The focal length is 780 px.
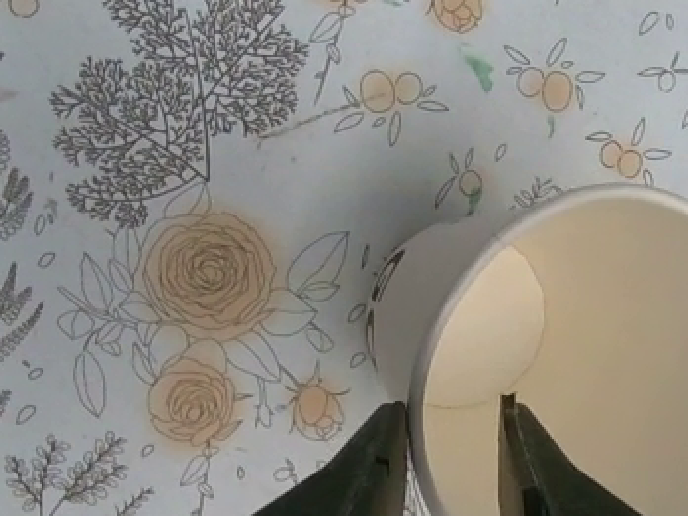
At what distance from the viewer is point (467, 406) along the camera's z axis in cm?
25.9

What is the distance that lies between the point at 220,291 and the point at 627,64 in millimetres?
156

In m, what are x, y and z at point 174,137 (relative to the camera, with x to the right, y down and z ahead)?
(-0.050, -0.036, 0.246)

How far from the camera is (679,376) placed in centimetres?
18.4

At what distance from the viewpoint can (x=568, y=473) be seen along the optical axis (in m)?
0.101

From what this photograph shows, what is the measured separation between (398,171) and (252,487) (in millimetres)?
115

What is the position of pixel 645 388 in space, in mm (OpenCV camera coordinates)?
(80, 34, 196)

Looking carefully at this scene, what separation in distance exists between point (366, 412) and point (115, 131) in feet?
0.383

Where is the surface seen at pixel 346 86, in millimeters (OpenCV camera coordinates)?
(2, -53, 251)

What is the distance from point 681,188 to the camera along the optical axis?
26.9 centimetres

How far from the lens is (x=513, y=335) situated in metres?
0.257

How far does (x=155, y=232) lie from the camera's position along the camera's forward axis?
248 mm

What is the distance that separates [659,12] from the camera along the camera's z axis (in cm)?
26.1

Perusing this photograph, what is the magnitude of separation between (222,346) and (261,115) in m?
0.073

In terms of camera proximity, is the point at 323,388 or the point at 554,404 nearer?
the point at 554,404

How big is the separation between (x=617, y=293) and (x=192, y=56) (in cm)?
14.3

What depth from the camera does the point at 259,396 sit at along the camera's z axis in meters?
0.256

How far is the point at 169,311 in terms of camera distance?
0.821ft

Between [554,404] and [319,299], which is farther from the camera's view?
[319,299]

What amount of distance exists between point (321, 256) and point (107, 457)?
0.092 metres
